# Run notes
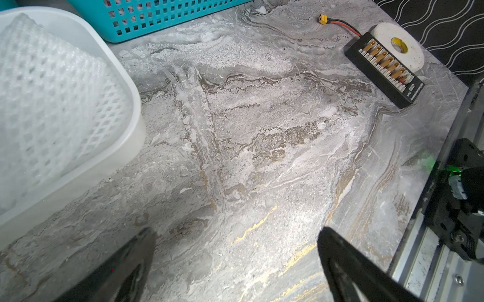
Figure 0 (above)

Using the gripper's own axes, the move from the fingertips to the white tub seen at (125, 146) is 98 millimeters left, 19 millimeters up and 68 millimeters forward.
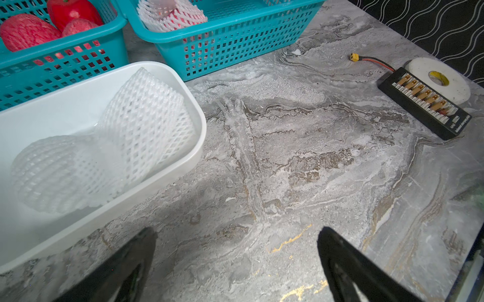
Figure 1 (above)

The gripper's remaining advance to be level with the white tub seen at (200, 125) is 131 millimeters.
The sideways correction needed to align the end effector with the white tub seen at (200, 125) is 47 millimeters left.
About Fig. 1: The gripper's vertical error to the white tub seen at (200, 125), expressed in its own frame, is 12 millimeters up.
